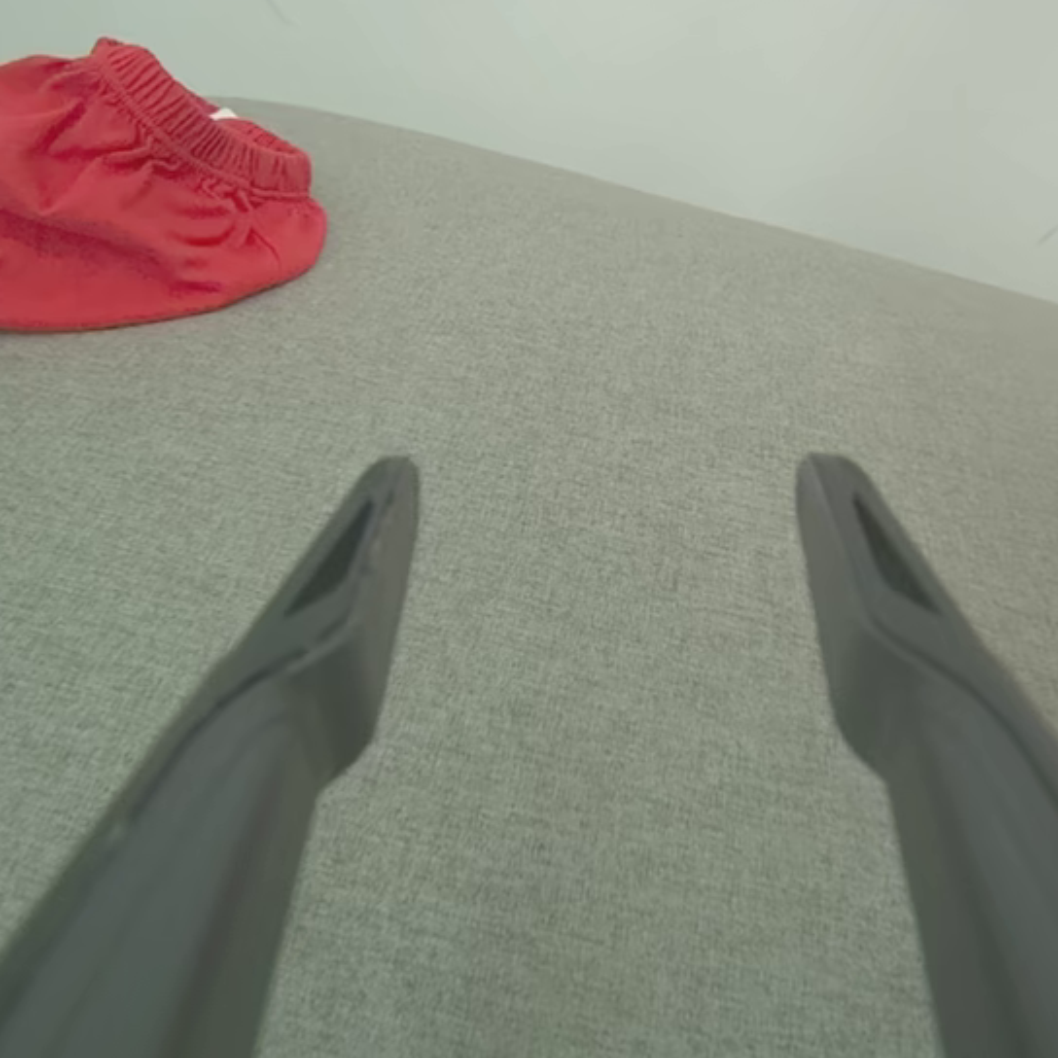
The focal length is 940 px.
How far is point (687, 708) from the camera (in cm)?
23.0
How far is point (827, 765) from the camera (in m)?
0.226
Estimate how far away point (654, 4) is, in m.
0.622
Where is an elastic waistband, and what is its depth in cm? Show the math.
Location: (218, 144)
Endpoints: (89, 57), (302, 195)
Apparent size = sqrt((302 - 89)^2 + (195 - 57)^2) = 254 px
True size ≈ 8.7 cm
Depth = focal length * true size / apparent size = 940 * 8.7 / 254 = 32.2 cm
